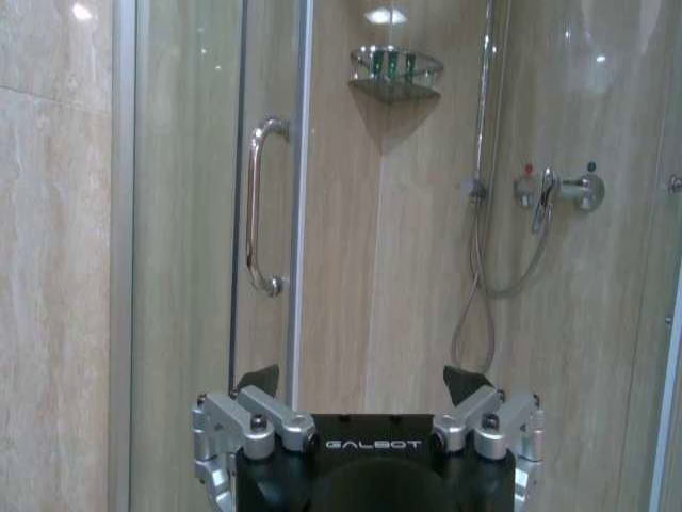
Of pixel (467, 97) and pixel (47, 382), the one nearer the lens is pixel (47, 382).
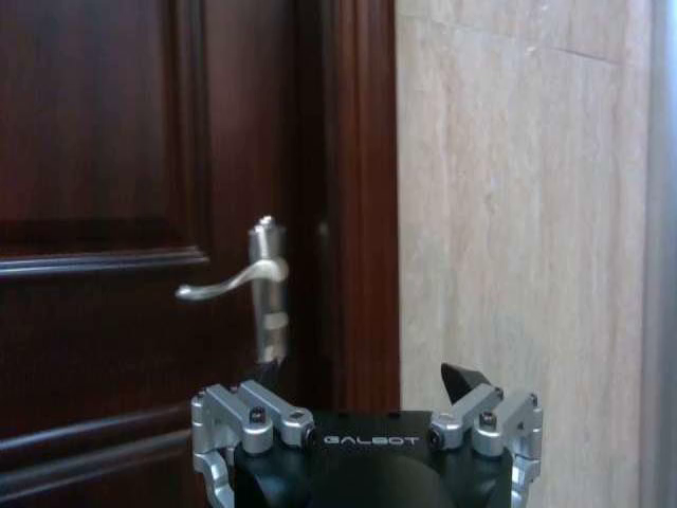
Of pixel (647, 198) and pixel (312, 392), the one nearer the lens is pixel (312, 392).
